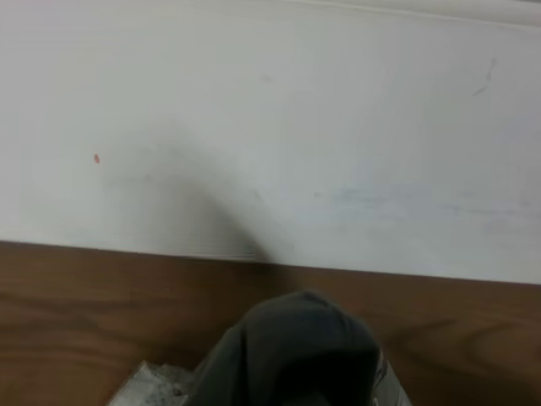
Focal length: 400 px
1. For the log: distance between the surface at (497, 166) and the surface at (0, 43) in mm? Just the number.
492
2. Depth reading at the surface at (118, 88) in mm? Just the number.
367
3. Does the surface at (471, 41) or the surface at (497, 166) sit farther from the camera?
surface at (497, 166)
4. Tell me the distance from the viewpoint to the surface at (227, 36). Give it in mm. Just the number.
331
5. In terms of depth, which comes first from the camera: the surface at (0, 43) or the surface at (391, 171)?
surface at (0, 43)
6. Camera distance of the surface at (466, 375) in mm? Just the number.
484
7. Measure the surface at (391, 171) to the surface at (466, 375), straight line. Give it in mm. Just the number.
272
